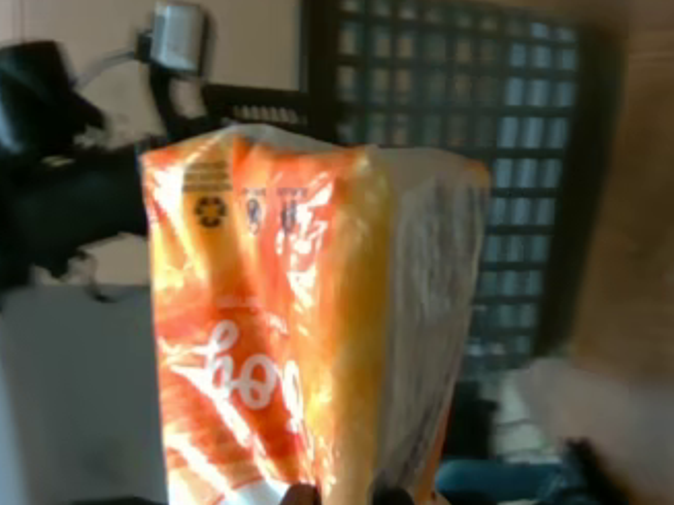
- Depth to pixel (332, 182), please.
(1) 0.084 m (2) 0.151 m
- (1) 0.084 m
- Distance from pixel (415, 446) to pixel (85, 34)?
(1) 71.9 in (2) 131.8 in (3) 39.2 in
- (3) 39.2 in
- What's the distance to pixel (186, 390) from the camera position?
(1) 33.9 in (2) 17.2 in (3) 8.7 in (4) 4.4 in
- (4) 4.4 in
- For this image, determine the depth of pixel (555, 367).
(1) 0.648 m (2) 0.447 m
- (1) 0.648 m
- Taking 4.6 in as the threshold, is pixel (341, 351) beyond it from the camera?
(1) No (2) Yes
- (1) No
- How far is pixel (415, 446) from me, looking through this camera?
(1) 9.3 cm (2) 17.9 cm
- (1) 9.3 cm
